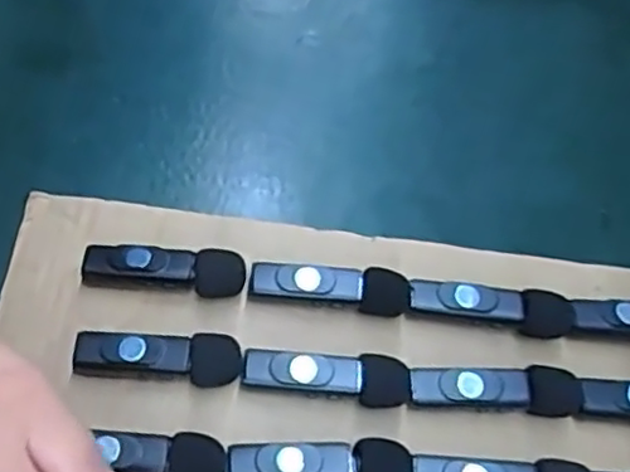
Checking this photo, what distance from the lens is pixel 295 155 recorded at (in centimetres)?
35.7

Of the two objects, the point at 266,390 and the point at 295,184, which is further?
the point at 295,184

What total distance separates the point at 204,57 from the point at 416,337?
0.552ft

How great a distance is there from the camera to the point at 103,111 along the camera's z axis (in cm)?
35.0

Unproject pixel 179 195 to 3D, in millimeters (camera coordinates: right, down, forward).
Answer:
(-61, -18, 341)

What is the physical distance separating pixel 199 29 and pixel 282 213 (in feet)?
0.365

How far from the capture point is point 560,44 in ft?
1.333

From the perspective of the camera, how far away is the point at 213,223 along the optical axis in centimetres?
33.4

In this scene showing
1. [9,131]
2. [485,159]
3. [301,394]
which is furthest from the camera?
[485,159]

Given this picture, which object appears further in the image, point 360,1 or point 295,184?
point 360,1

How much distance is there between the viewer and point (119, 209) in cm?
32.8

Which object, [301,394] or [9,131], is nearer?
[301,394]

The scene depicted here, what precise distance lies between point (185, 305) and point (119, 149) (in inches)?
3.27

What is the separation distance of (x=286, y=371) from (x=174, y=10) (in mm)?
198

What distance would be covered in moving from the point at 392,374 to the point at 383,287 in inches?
1.42

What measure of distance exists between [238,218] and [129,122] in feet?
0.235

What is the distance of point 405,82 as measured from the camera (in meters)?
0.385

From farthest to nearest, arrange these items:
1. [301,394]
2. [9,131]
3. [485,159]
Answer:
[485,159]
[9,131]
[301,394]

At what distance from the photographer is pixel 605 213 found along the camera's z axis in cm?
36.8

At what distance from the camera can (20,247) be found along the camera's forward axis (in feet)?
1.027

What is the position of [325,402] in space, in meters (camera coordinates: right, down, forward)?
(0.004, 0.065, 0.306)

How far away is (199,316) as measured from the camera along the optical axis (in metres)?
0.316

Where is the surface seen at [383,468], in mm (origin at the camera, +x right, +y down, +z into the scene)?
(24, 85, 289)
